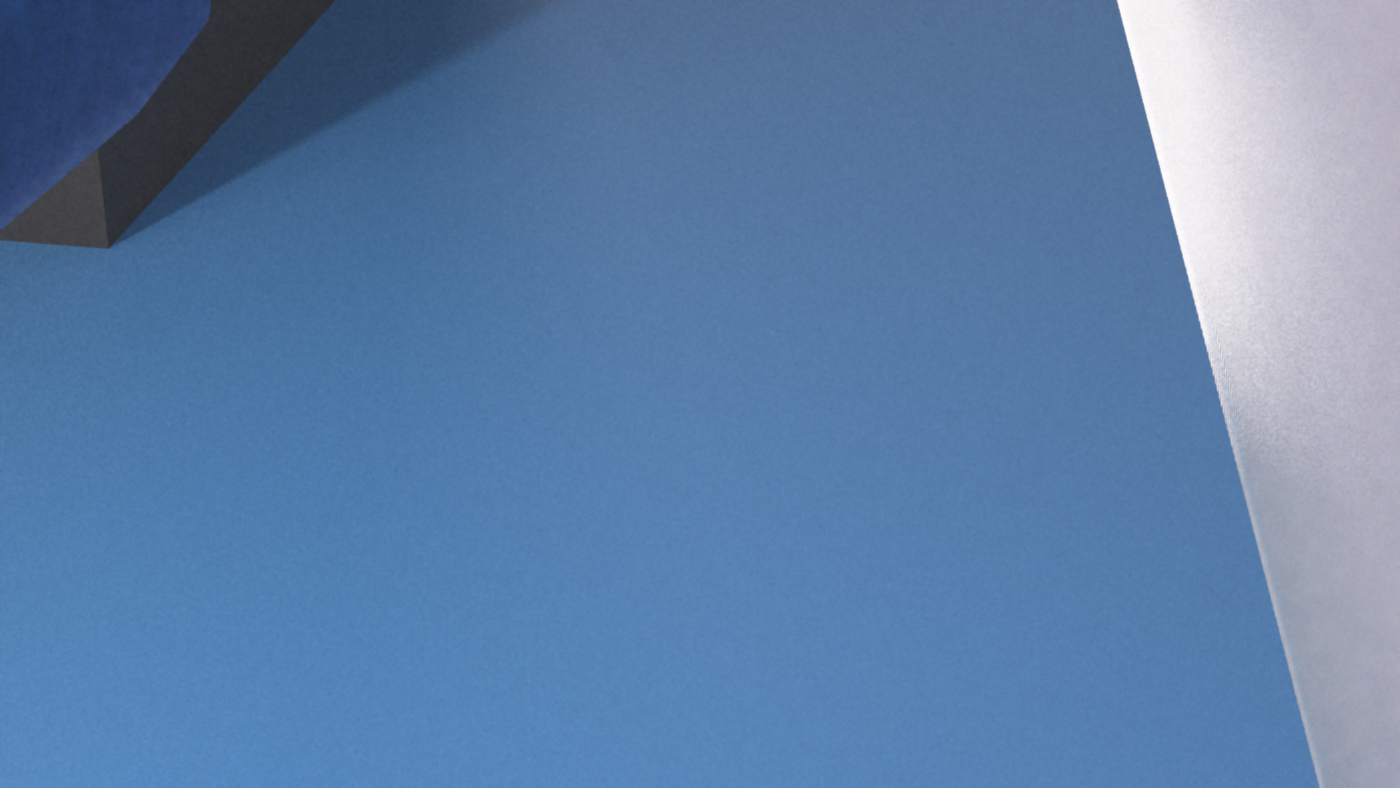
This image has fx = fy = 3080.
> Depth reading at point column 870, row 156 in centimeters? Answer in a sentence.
I'd say 125.0cm.
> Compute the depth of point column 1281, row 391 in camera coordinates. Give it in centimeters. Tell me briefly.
Approximately 40.3cm.
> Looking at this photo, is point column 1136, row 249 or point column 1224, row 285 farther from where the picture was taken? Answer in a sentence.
The more distant is point column 1136, row 249.
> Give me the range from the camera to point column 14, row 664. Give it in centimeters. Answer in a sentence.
It's 91.6cm away.
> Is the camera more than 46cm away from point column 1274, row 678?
Yep.
